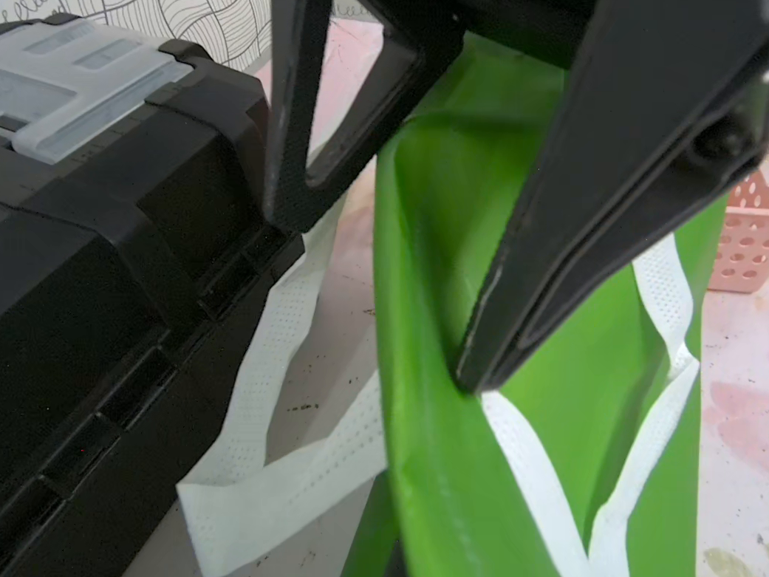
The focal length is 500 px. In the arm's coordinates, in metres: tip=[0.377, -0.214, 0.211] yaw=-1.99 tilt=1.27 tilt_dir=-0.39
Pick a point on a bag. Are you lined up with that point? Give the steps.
Bag: at (499, 541)
Spot straight below the gripper: (443, 520)
Error right in the picture ≈ 0.010 m
Error up in the picture ≈ -0.010 m
Picture right, in the arm's axes = (cos(yaw), sin(yaw)) = (cos(-1.99), sin(-1.99)) = (-0.407, -0.913)
Picture up, in the arm's axes = (-sin(yaw), cos(yaw)) = (0.913, -0.407)
Move = error right * picture right + error up * picture up = 0.010 * (-0.407, -0.913) + (-0.010) * (0.913, -0.407) = (-0.013, -0.005) m
Goal = tip + move = (0.377, -0.214) + (-0.013, -0.005) = (0.364, -0.219) m
Length of the move = sqrt((-0.013)^2 + (-0.005)^2) = 0.014 m
Lined up (within 0.02 m)? 0.014 < 0.02, so yes
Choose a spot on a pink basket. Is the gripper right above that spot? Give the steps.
Pink basket: at (755, 221)
Spot straight below the gripper: (443, 520)
Error right in the picture ≈ 0.193 m
Error up in the picture ≈ 0.209 m
Picture right, in the arm's axes = (cos(yaw), sin(yaw)) = (cos(-1.99), sin(-1.99)) = (-0.407, -0.913)
Picture up, in the arm's axes = (-sin(yaw), cos(yaw)) = (0.913, -0.407)
Move = error right * picture right + error up * picture up = 0.193 * (-0.407, -0.913) + 0.209 * (0.913, -0.407) = (0.112, -0.261) m
Goal = tip + move = (0.377, -0.214) + (0.112, -0.261) = (0.489, -0.475) m
Length of the move = sqrt(0.112^2 + (-0.261)^2) = 0.284 m
Lined up (within 0.02 m)? 0.284 >= 0.02, so no
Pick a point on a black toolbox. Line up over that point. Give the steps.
Black toolbox: at (1, 313)
Spot straight below the gripper: (443, 520)
Error right in the picture ≈ -0.153 m
Error up in the picture ≈ 0.072 m
Picture right, in the arm's axes = (cos(yaw), sin(yaw)) = (cos(-1.99), sin(-1.99)) = (-0.407, -0.913)
Picture up, in the arm's axes = (-sin(yaw), cos(yaw)) = (0.913, -0.407)
Move = error right * picture right + error up * picture up = -0.153 * (-0.407, -0.913) + 0.072 * (0.913, -0.407) = (0.128, 0.110) m
Goal = tip + move = (0.377, -0.214) + (0.128, 0.110) = (0.505, -0.104) m
Length of the move = sqrt(0.128^2 + 0.110^2) = 0.169 m
Lined up already (within 0.02 m)? 0.169 >= 0.02, so no
